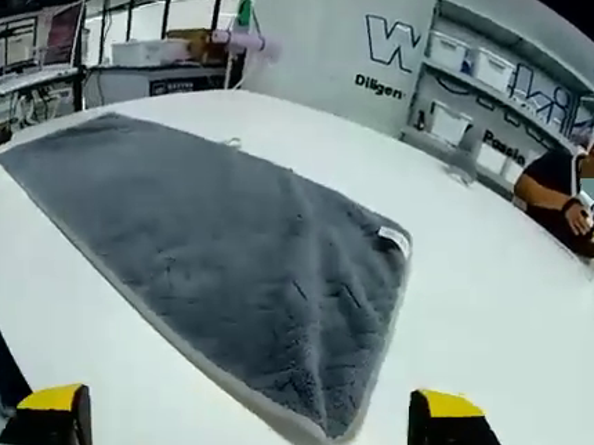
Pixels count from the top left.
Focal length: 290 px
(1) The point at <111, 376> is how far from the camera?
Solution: 5.7 inches
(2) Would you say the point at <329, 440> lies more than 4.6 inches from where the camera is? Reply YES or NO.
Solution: YES
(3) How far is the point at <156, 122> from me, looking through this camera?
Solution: 24.1 inches
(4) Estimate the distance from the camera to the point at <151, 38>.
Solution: 143.6 inches
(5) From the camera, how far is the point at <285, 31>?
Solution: 95.0 inches
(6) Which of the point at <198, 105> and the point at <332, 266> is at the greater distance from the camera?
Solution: The point at <198, 105>
